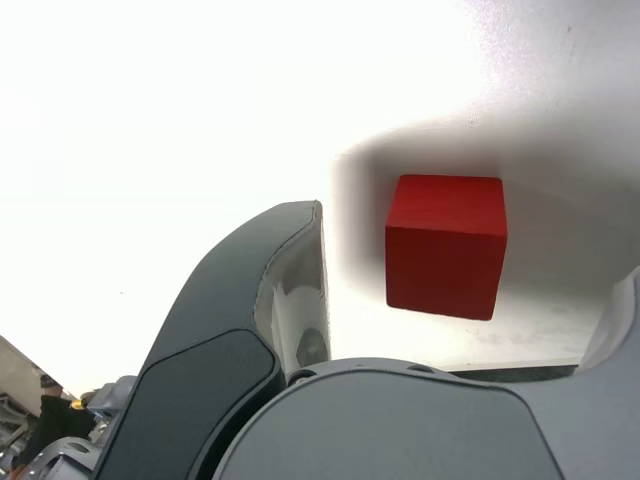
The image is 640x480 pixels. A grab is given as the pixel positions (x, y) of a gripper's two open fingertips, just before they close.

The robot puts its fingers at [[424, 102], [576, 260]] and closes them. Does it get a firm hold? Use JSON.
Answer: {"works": false, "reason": "slips"}

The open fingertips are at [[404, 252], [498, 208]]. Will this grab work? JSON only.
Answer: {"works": false, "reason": "too_narrow"}

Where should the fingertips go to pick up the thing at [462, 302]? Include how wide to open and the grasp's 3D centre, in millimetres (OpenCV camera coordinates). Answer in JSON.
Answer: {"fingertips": [[372, 223], [529, 236]], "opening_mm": 62, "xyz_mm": [54, -5, 162]}

